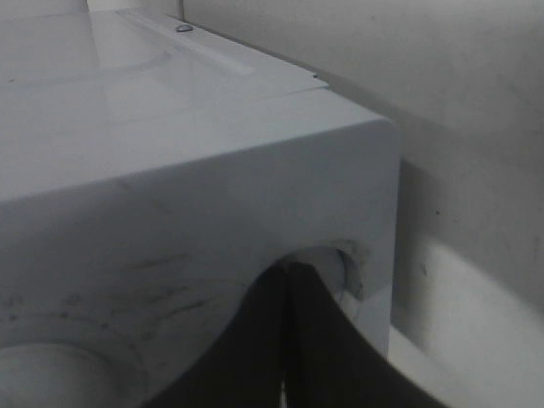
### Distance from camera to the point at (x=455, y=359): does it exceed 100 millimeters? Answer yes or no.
yes

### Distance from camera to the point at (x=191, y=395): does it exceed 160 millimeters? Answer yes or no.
no

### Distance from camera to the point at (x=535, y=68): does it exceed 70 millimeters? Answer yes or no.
yes

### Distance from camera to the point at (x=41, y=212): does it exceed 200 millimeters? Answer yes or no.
no

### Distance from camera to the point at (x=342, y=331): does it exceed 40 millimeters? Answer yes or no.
yes

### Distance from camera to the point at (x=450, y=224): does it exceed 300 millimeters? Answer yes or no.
no

